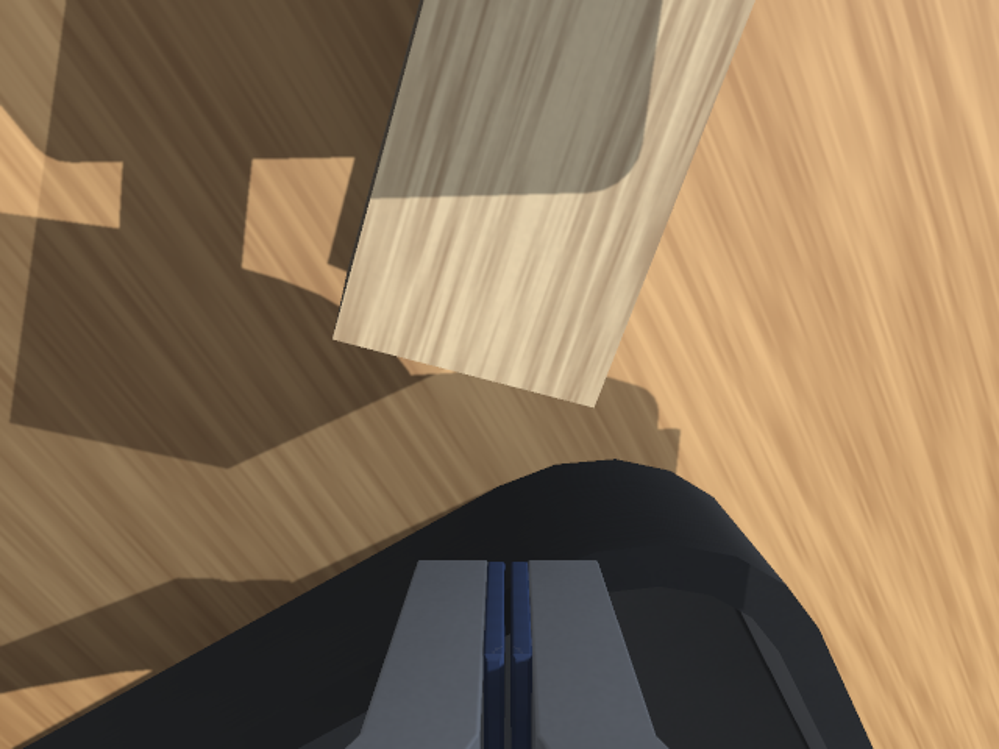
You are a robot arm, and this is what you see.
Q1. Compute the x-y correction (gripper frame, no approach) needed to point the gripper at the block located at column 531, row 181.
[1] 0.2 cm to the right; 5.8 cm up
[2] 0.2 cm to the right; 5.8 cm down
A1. 1

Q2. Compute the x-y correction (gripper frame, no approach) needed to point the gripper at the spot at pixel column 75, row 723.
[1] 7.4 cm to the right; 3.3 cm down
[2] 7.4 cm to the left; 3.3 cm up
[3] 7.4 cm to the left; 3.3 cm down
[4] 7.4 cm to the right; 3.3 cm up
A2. 3

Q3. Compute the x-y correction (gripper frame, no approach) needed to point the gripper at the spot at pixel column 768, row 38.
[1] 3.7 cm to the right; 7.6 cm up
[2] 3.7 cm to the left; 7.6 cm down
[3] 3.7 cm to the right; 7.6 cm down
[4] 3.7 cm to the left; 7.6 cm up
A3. 1

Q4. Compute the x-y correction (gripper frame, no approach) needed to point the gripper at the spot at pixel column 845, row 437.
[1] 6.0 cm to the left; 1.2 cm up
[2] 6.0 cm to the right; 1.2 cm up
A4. 2

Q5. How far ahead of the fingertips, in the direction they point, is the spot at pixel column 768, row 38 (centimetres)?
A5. 3.0 cm.

